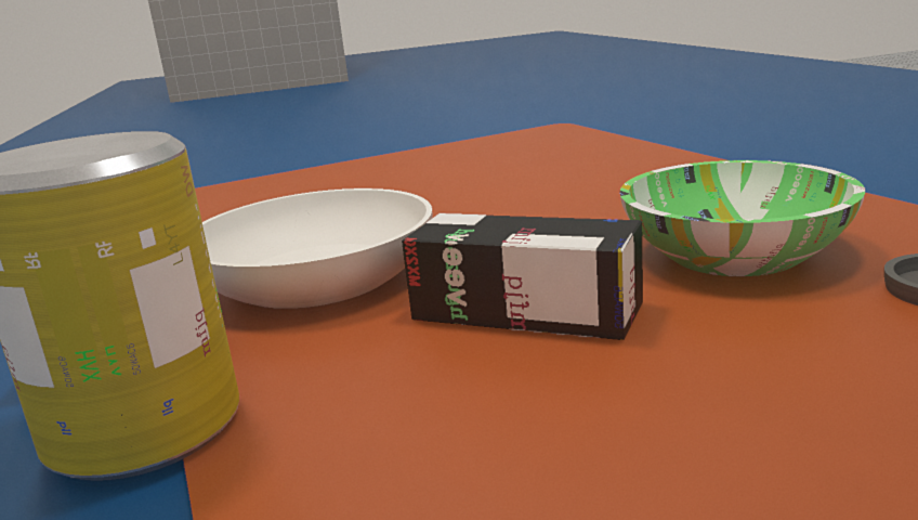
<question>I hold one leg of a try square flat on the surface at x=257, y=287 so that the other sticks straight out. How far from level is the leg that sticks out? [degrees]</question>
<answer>About 25 deg</answer>
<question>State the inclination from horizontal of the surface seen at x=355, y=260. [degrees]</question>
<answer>About 83 deg</answer>
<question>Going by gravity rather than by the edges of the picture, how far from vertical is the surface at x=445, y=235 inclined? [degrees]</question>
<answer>About 89 deg</answer>
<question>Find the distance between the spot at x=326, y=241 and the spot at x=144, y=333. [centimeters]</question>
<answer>About 24 cm</answer>
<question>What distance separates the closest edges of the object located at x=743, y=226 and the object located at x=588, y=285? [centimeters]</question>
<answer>About 2 cm</answer>
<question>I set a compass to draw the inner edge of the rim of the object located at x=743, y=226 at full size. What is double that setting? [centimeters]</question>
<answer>About 11 cm</answer>
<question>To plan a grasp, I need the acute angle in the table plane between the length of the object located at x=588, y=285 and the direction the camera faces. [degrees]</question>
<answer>About 65 deg</answer>
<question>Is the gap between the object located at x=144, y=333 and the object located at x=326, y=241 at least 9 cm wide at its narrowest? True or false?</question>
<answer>False</answer>
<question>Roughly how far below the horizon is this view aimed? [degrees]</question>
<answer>About 20 deg</answer>
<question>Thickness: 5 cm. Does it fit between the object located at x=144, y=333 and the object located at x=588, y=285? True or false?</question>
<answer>True</answer>
